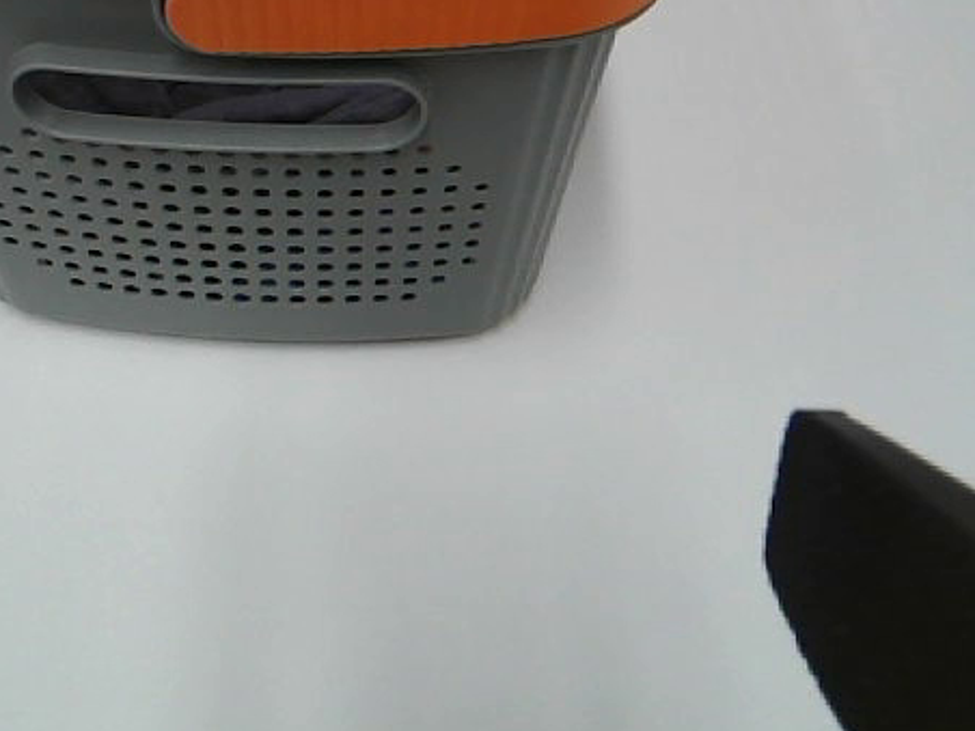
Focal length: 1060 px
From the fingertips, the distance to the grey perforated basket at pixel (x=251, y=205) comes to twenty-three centimetres.
